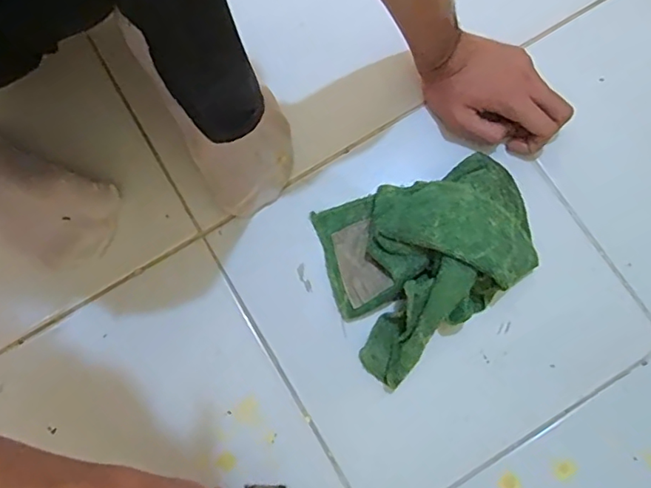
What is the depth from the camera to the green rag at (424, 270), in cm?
46.6
